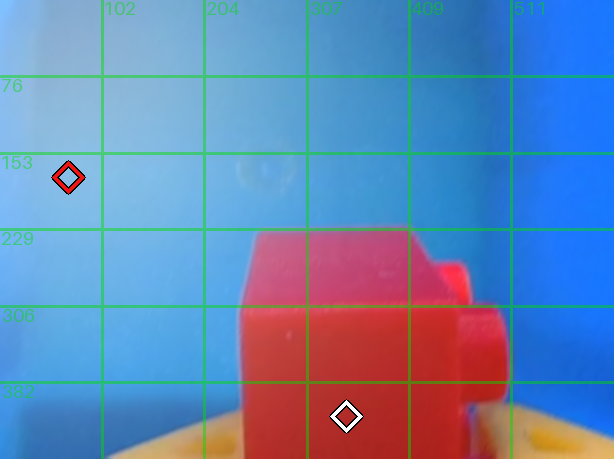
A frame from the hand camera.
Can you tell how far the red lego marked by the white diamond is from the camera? 2.7 inches.
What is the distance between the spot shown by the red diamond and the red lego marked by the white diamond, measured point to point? 6.5 inches.
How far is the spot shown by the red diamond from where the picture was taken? 8.5 inches.
